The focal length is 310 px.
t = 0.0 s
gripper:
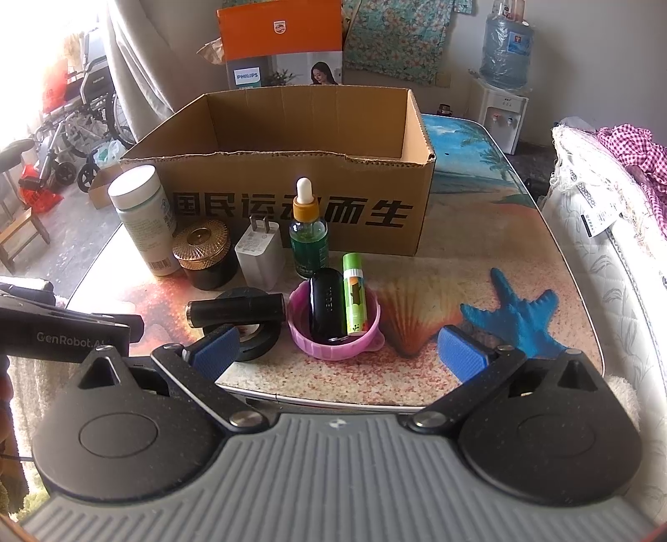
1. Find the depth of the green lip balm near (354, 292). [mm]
247 millimeters
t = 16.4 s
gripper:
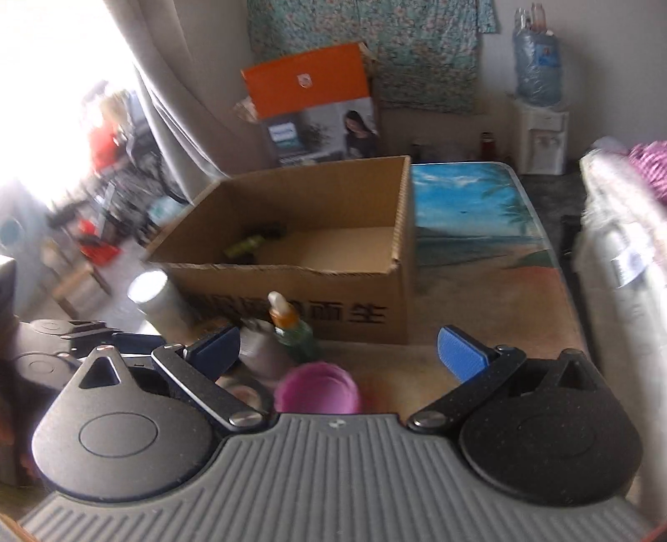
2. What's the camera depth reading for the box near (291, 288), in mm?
286 millimeters
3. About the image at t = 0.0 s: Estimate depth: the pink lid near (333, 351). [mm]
226 millimeters
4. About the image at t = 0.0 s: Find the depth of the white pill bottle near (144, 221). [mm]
253 millimeters
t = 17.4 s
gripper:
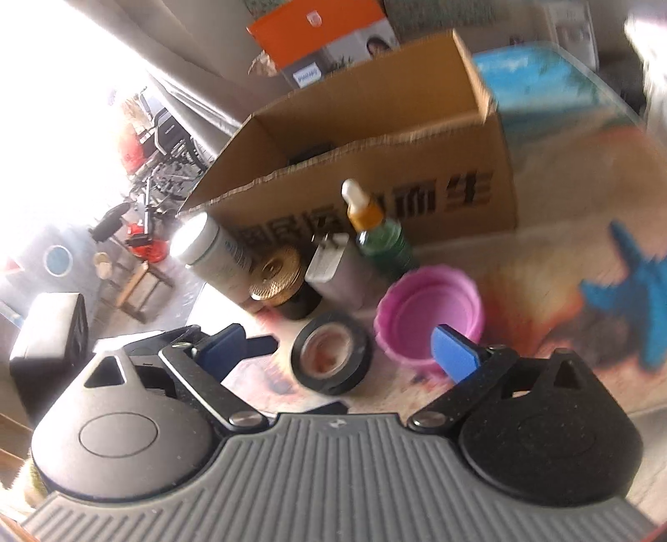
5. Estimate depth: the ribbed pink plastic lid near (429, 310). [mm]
217 millimeters
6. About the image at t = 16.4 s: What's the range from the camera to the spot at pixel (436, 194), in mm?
536 millimeters
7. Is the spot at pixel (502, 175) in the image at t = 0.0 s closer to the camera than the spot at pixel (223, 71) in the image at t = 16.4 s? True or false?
True
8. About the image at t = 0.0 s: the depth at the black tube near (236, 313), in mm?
233 millimeters
